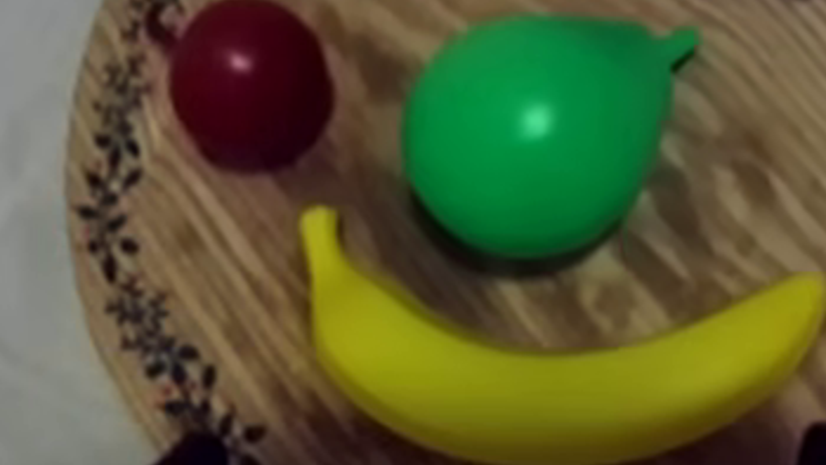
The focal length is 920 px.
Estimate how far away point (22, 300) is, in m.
0.314
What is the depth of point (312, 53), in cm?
27.1
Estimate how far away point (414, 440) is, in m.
0.257
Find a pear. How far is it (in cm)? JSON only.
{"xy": [541, 97], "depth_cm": 22.3}
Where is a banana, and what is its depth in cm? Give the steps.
Position in the image: (513, 409)
Endpoints: (313, 324), (776, 386)
Apparent span = √((776 − 313)² + (386 − 324)²) = 467 px
Physical span ≈ 13.4 cm
Depth = focal length × physical span / apparent span = 920 × 13.4 / 467 = 26.4 cm
